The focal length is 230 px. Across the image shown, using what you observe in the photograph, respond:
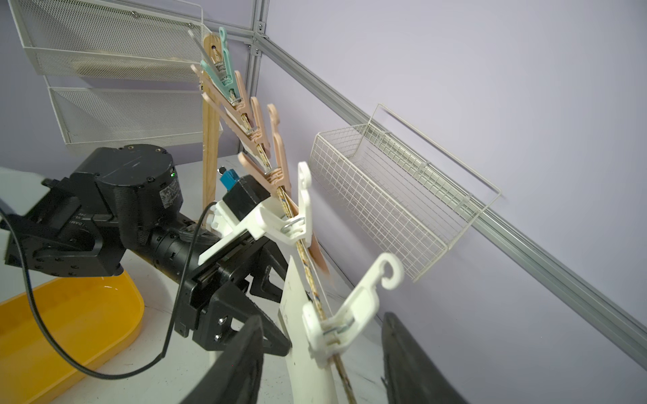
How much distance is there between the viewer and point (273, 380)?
453 mm

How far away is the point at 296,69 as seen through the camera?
618mm

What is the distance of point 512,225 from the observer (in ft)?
1.20

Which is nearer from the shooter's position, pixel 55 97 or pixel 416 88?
pixel 416 88

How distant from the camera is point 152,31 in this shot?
527 millimetres

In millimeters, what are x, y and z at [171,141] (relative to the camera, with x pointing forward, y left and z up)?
(604, 396, 137)

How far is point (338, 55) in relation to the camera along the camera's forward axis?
1.711 feet

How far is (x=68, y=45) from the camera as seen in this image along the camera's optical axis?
1.501 feet

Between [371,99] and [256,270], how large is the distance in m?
0.40

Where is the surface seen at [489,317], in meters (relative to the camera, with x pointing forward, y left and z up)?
(0.432, -0.324, -0.214)

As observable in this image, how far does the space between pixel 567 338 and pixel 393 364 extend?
48.1 centimetres

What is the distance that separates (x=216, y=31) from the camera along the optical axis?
625 mm

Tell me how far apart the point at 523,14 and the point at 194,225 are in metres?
0.48

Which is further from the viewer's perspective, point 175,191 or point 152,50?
point 152,50

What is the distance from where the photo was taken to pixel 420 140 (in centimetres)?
43.6

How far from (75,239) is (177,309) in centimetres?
12.0

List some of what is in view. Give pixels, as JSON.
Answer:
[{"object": "end peg", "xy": [336, 325]}]

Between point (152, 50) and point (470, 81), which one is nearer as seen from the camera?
point (470, 81)
